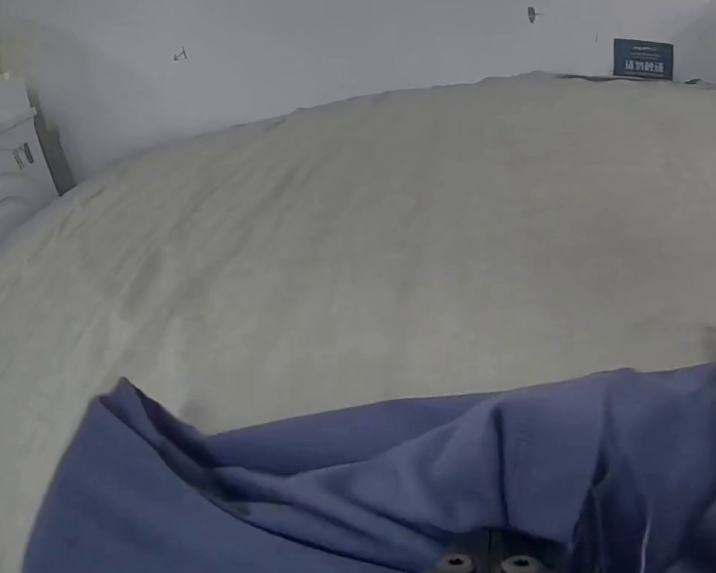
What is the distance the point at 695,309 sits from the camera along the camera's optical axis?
0.16 meters

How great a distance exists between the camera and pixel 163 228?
42.7cm

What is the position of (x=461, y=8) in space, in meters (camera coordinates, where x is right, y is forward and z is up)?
(0.201, 0.922, 0.718)

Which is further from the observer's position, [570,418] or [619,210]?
[619,210]

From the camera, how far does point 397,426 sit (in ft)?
0.46

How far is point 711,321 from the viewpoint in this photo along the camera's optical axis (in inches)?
5.95

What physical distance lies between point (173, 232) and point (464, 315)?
1.053 feet

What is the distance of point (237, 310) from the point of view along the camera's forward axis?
0.831 ft

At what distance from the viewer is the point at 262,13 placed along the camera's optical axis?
40.31 inches

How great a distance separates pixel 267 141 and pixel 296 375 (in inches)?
22.73

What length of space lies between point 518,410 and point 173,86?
55.23 inches

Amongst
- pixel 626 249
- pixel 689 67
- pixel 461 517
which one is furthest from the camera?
pixel 689 67

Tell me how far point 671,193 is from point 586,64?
0.90 m

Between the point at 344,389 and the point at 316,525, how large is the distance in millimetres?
66

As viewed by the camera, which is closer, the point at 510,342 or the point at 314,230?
the point at 510,342

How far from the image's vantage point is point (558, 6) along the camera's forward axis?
85.4 centimetres

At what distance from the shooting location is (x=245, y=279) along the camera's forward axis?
0.924ft

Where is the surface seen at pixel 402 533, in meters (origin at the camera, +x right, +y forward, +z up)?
(0.010, 0.111, -0.073)

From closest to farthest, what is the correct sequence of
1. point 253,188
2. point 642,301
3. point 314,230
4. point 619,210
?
point 642,301, point 619,210, point 314,230, point 253,188

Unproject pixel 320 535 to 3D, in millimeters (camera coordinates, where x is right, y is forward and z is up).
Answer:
(-17, 120, -78)

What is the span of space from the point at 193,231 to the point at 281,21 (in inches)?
36.27

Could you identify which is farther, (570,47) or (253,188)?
(570,47)

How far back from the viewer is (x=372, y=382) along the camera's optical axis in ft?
0.59
